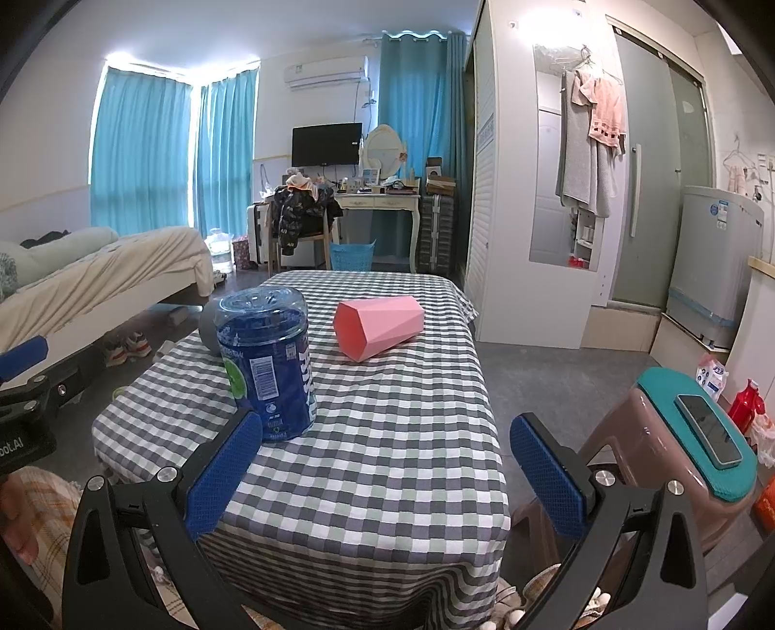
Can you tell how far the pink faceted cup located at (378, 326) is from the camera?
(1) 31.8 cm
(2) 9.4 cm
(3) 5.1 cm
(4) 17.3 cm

1

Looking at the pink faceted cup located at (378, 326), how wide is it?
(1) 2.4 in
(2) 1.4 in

1

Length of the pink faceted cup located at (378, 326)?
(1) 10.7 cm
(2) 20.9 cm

1

